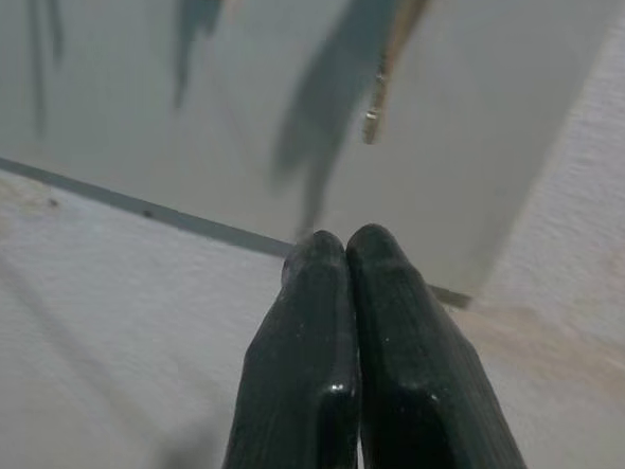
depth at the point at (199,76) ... 17.0 centimetres.
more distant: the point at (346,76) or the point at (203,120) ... The point at (203,120).
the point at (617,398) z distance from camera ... 20.2 centimetres.
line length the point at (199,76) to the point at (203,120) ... 1.8 centimetres.
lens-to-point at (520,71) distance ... 14.2 centimetres.
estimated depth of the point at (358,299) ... 7.5 centimetres.
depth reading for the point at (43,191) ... 22.5 centimetres.
